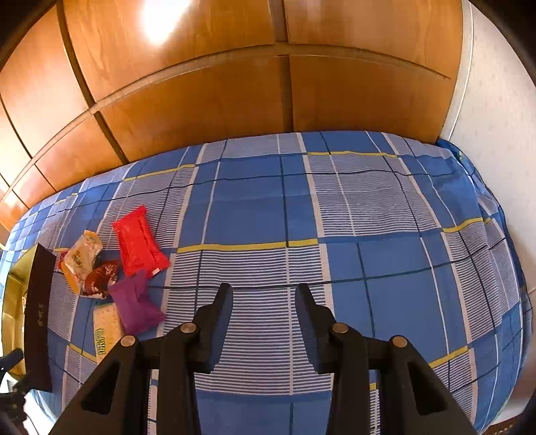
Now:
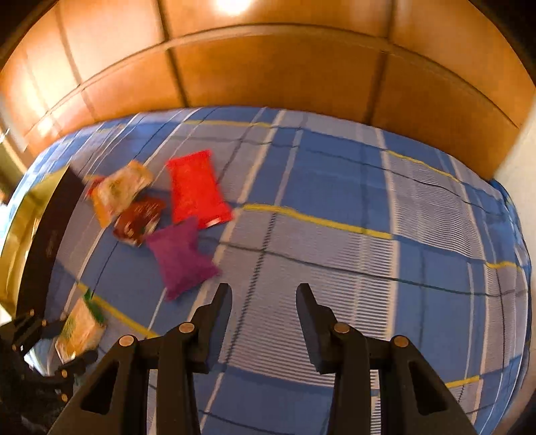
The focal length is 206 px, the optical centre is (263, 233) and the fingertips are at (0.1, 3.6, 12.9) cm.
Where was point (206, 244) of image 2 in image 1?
[154, 291]
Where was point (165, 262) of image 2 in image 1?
[124, 312]
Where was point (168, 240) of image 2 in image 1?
[125, 294]
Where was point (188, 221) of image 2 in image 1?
[137, 274]
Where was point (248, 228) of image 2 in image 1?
[183, 270]
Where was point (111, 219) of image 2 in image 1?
[80, 286]
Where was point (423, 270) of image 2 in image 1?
[362, 262]
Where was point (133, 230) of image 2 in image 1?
[98, 290]
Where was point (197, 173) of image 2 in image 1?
[136, 230]
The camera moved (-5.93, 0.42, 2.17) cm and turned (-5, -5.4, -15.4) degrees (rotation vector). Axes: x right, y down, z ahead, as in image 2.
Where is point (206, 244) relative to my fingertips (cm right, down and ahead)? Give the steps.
Same point in image 1: (154, 291)
Lens distortion: too large to triangulate
Estimated depth ~ 20.0 cm
Right of the camera ~ -5.7 cm
Down from the camera ~ 1.1 cm
Offset = (right, down, depth) - fingertips = (-5.7, 1.1, 20.0) - (0.1, 3.6, 12.9) = (-5.8, -2.5, 7.1) cm
Would the fingertips close on that exact spot? no
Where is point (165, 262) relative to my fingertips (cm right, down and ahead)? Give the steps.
Same point in image 1: (124, 312)
Lens distortion: too large to triangulate
Estimated depth ~ 16.5 cm
Right of the camera ~ -8.6 cm
Down from the camera ~ 2.6 cm
Offset = (right, down, depth) - fingertips = (-8.6, 2.6, 16.5) - (0.1, 3.6, 12.9) = (-8.7, -1.0, 3.6) cm
Would the fingertips close on that exact spot? no
